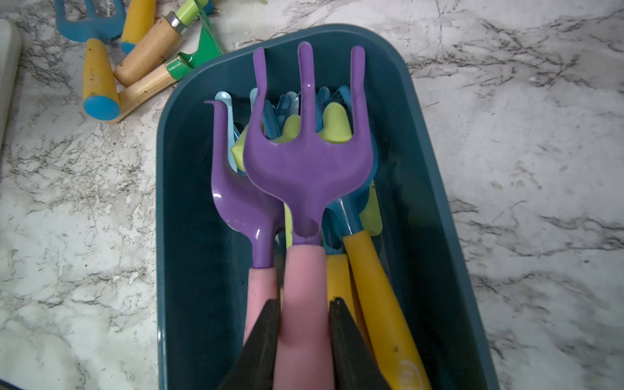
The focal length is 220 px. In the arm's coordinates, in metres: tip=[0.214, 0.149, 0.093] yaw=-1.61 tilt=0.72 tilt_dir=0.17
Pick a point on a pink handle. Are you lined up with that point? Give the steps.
Pink handle: at (305, 292)
Where the gripper would land if lowered vertically: (305, 313)
Error right in the image ≈ 0.003 m
Error up in the image ≈ 0.011 m
Image right, in the arm's axes = (cos(yaw), sin(yaw)) = (cos(-1.61), sin(-1.61)) = (-0.039, -0.999)
Image up, in the arm's axes = (-sin(yaw), cos(yaw)) = (0.999, -0.039)
Move = error right · image right + error up · image up = 0.003 · (-0.039, -0.999) + 0.011 · (0.999, -0.039) = (0.011, -0.003) m
Target = tip + move = (0.214, 0.149) + (0.011, -0.003) = (0.225, 0.146) m
Distance to move = √(0.011² + (-0.003)²) = 0.011 m
Lined up (within 0.02 m)? 0.011 < 0.02, so yes
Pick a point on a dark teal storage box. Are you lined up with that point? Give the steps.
Dark teal storage box: at (162, 203)
Where the gripper would land if lowered vertically: (305, 313)
Error right in the image ≈ -0.097 m
Error up in the image ≈ 0.051 m
Image right, in the arm's axes = (cos(yaw), sin(yaw)) = (cos(-1.61), sin(-1.61)) = (-0.039, -0.999)
Image up, in the arm's axes = (-sin(yaw), cos(yaw)) = (0.999, -0.039)
Move = error right · image right + error up · image up = -0.097 · (-0.039, -0.999) + 0.051 · (0.999, -0.039) = (0.055, 0.095) m
Target = tip + move = (0.214, 0.149) + (0.055, 0.095) = (0.269, 0.244) m
Distance to move = √(0.055² + 0.095²) = 0.110 m
Lined up (within 0.02 m)? 0.110 ≥ 0.02, so no
